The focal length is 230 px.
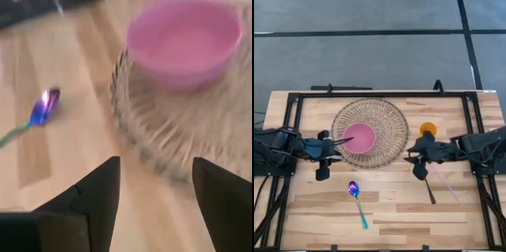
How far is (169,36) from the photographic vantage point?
1.188 feet

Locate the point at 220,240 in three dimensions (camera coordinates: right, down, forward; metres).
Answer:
(0.033, 0.040, 0.078)

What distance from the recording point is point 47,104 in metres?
0.35

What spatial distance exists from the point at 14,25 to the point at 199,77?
0.47 meters

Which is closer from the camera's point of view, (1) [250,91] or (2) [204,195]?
(2) [204,195]

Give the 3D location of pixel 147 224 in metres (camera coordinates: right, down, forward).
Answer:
(0.025, 0.108, 0.247)

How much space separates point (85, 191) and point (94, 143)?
25.1cm

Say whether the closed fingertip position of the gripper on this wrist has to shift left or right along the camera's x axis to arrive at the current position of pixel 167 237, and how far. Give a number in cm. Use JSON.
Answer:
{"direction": "right", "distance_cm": 2.7}

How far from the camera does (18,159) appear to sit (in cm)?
32.9

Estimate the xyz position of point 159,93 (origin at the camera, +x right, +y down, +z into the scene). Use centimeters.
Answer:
(5.1, -4.9, 33.7)

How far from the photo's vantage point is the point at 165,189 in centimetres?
26.3

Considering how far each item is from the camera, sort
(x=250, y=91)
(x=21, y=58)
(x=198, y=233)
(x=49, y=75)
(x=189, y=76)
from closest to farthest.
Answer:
(x=198, y=233), (x=189, y=76), (x=250, y=91), (x=49, y=75), (x=21, y=58)

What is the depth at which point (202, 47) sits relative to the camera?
1.124 ft

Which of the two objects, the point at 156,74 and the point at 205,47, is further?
the point at 205,47

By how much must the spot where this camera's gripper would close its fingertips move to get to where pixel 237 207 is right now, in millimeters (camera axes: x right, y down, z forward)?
(17, 5, -42)

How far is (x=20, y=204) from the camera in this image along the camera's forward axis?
0.955ft

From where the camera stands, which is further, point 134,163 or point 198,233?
point 134,163

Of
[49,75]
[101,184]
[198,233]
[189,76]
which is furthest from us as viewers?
[49,75]

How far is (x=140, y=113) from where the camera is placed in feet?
1.07

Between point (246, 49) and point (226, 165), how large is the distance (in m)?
0.20

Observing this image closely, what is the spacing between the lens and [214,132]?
0.28 metres

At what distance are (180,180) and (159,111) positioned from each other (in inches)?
4.09

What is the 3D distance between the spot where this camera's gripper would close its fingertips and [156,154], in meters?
0.18

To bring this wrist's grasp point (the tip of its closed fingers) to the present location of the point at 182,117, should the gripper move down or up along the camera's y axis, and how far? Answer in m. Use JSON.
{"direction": "up", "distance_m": 0.031}

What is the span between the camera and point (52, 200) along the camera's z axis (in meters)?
0.07

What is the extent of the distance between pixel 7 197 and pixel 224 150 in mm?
281

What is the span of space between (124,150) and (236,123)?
0.491 ft
